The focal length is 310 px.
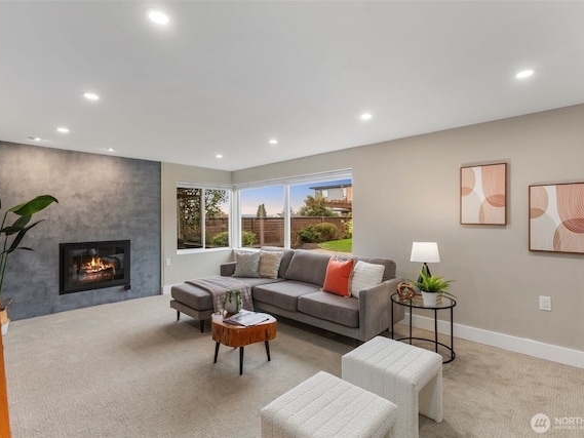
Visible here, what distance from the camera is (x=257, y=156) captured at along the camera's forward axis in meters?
5.04

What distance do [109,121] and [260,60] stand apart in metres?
2.10

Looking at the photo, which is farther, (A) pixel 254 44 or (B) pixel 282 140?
(B) pixel 282 140

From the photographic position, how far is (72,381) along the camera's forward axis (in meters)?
2.59

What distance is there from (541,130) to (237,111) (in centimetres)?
291

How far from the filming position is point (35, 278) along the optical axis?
4.25 meters

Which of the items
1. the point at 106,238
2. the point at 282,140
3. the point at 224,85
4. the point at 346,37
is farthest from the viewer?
the point at 106,238

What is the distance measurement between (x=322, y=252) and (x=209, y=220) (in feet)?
8.54

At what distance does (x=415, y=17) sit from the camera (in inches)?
61.7

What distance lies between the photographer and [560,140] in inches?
110

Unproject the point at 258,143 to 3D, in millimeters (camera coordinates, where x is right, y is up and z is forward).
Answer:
(-456, 1030, 4168)

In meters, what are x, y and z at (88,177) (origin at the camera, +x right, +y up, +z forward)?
(-3.08, 0.62, 4.71)

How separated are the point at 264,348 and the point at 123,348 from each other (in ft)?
4.77

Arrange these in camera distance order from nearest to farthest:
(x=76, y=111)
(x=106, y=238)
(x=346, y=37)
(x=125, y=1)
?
(x=125, y=1)
(x=346, y=37)
(x=76, y=111)
(x=106, y=238)

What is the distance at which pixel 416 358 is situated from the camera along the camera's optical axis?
2.03m

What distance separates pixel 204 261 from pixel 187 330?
2.43m

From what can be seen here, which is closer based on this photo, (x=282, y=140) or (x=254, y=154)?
(x=282, y=140)

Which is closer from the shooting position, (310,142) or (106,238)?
(310,142)

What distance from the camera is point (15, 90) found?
2470mm

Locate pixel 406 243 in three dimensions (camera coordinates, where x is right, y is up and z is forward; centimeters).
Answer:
(144, -31, 383)

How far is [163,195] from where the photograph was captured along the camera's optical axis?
215 inches

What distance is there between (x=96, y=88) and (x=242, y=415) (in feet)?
8.78

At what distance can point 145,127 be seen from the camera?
3.45 metres
